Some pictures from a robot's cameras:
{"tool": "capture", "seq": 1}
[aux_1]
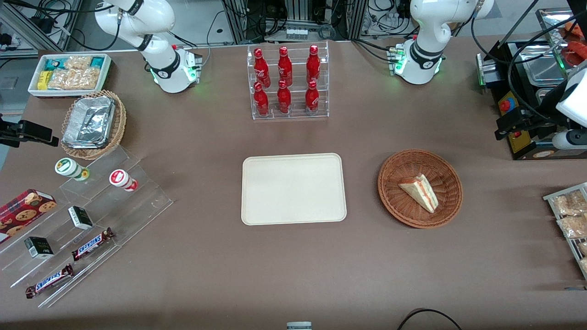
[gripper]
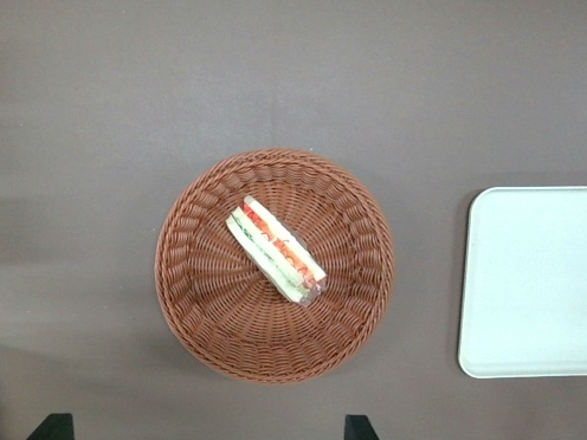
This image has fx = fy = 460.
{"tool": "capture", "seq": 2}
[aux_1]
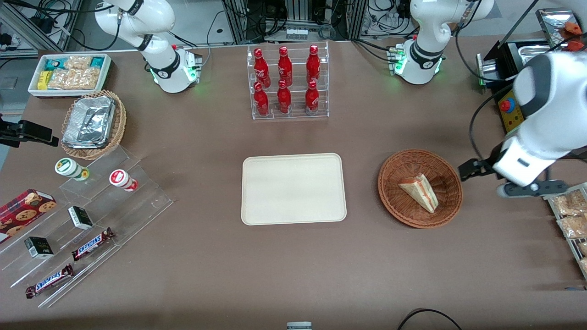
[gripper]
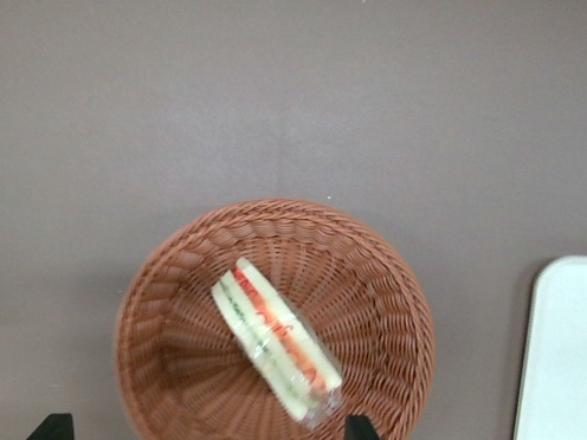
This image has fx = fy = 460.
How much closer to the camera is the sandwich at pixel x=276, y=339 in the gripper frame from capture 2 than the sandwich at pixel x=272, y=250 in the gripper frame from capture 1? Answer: 143 mm.
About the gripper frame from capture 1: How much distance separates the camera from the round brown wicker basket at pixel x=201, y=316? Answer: Roughly 608 mm.
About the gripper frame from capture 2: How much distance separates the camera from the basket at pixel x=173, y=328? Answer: Roughly 460 mm.
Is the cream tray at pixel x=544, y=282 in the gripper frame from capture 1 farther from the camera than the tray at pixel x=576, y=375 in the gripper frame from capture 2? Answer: Yes.
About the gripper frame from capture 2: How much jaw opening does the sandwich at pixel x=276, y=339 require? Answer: Roughly 52 mm.
